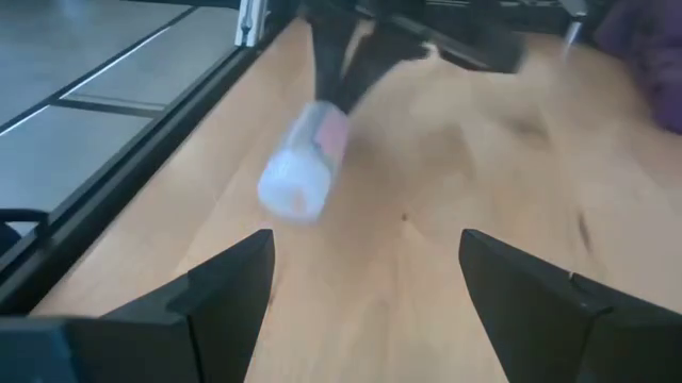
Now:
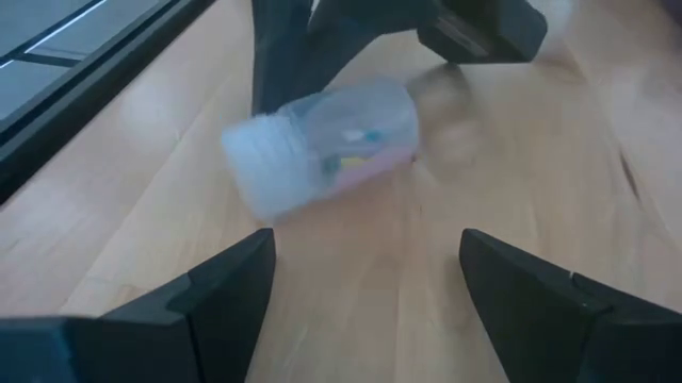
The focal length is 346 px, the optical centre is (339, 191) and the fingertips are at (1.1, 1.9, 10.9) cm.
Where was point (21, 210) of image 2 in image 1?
[100, 257]
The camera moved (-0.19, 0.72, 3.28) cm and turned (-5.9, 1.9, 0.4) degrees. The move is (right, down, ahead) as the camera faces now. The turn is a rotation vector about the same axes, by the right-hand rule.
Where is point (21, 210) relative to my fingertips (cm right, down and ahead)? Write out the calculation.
Same point in image 1: (100, 257)
Lens distortion: small
With the camera's turn undone = (100, 257) rotated by (5.9, -1.9, -0.4) degrees = (87, 223)
Shift in x = 87 - 21 = 66 px
Pixels from centre = 87 - 339 = -252 px
Depth = (focal length * move right - pixels from centre * move ahead) / shift = (346 * (-0.19) - (-252) * 3.28) / 66 = (-65.74 - (-826.56)) / 66 = 760.82 / 66 = 11.5 cm
Right of the camera = (x - centre x) * depth / focal length = (21 - 339) * 11.5 / 346 = -10.6 cm
Down from the camera = (y - centre y) * depth / focal length = (210 - 191) * 11.5 / 346 = 0.6 cm
Offset = (right, down, depth) - fingertips = (-10.6, 0.6, 11.5) - (1.1, 1.9, 10.9) = (-11.7, -1.3, 0.6) cm
Would the fingertips close on that exact spot? no
